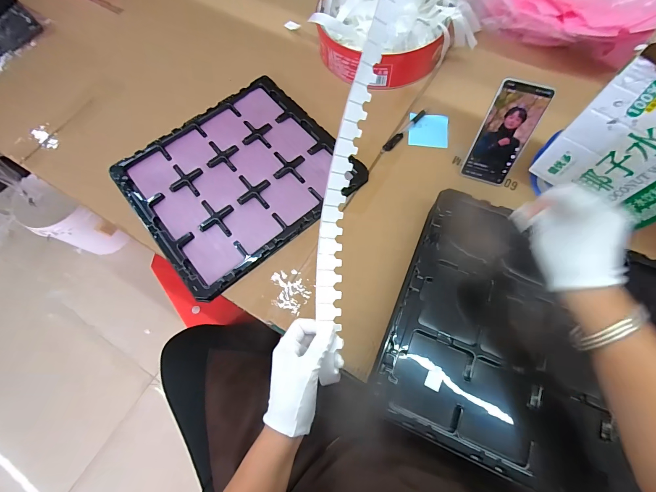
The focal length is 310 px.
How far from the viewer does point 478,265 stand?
0.463 metres

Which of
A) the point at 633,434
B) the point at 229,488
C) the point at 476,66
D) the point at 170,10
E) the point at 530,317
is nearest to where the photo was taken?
the point at 633,434

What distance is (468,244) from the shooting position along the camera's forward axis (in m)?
0.467

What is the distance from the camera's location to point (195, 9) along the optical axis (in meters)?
0.759

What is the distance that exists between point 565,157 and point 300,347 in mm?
483

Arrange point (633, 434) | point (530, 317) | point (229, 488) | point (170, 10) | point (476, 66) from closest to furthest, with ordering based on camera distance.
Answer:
point (633, 434)
point (229, 488)
point (530, 317)
point (476, 66)
point (170, 10)

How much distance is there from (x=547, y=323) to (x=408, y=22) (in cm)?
58.5

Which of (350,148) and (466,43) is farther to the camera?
(466,43)

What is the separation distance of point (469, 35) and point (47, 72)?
0.952m

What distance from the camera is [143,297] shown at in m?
1.391

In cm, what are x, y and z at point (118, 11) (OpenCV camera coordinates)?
(-52.0, -58.3, 77.3)

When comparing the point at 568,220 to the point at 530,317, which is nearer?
the point at 568,220

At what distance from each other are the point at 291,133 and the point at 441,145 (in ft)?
0.977

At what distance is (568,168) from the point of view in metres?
0.484

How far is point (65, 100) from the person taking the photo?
2.271 feet

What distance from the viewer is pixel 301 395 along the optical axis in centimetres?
33.0

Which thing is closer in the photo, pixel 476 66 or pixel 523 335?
pixel 523 335

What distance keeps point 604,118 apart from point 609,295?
0.250 m

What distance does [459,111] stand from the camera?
623 millimetres

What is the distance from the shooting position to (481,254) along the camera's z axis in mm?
465

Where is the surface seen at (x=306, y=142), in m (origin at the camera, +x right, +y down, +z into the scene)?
(-0.043, -0.203, 0.613)

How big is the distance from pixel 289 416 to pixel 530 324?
1.156ft

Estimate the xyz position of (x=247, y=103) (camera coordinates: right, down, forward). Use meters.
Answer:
(-0.170, -0.298, 0.653)
